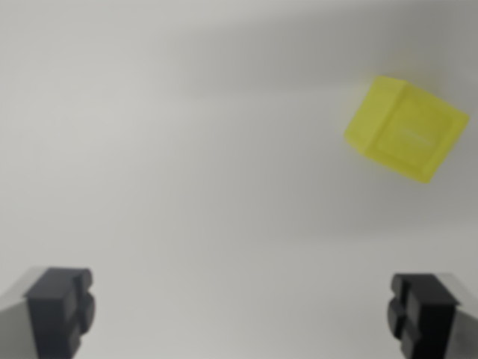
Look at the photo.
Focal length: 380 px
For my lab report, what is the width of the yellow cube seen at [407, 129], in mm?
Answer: Looks like 71 mm.
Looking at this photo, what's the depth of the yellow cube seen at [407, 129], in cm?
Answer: Maybe 25.4 cm.
